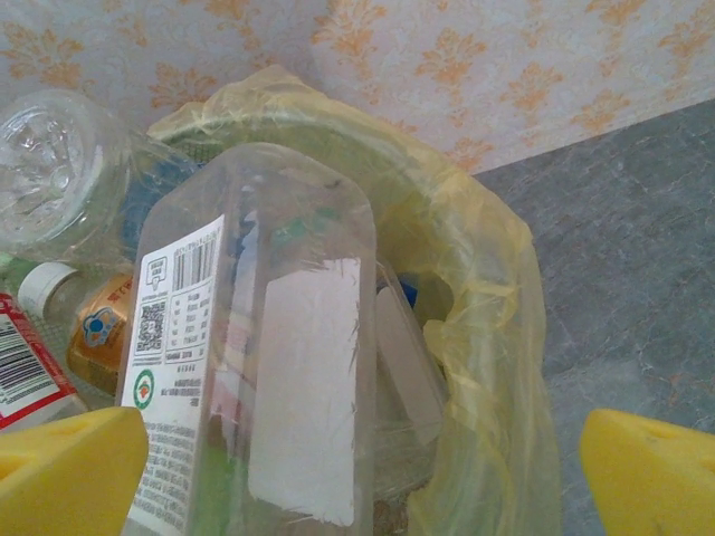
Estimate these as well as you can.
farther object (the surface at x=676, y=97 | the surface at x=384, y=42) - the surface at x=676, y=97
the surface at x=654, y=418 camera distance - 34.8 cm
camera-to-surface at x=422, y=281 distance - 19.7 cm
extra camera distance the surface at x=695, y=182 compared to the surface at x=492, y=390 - 29.7 cm
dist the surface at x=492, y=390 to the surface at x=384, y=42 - 30.8 cm
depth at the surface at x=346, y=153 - 18.6 cm
